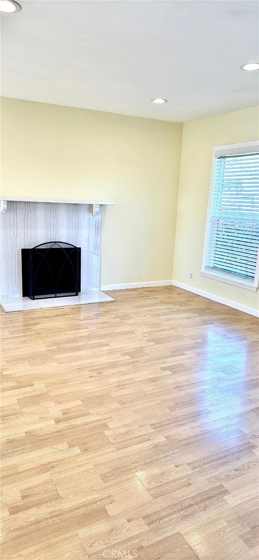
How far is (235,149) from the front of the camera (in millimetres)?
4586

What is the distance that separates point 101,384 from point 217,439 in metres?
0.93

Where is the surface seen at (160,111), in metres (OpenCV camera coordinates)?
(0.40, -2.14, 4.74)

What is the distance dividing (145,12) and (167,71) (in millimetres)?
1052

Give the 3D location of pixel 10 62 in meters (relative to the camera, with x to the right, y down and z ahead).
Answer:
(-1.01, -1.85, 3.17)

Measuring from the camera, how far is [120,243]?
5.43 metres

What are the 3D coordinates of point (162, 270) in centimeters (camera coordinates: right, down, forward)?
(53, -16, 592)

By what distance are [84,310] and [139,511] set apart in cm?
295

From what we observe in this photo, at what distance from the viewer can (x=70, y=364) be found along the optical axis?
9.88 ft

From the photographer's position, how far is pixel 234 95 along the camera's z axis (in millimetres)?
3828

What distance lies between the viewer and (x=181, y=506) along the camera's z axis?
66.0 inches

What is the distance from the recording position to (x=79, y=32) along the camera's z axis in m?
2.50

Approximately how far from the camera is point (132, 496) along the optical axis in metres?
1.71

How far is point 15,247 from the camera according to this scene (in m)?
4.60

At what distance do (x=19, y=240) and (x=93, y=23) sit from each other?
2.76m

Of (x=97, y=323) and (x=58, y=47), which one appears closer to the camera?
(x=58, y=47)

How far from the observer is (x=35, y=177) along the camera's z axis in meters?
4.66

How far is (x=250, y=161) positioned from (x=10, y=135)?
2.87 metres

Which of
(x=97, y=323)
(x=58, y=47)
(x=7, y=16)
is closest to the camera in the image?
(x=7, y=16)

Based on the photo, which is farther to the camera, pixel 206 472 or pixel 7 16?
pixel 7 16

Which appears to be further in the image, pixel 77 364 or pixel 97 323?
pixel 97 323

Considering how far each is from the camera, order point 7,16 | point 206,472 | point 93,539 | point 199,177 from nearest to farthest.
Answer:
point 93,539
point 206,472
point 7,16
point 199,177

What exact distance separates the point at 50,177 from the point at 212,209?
2.19 meters
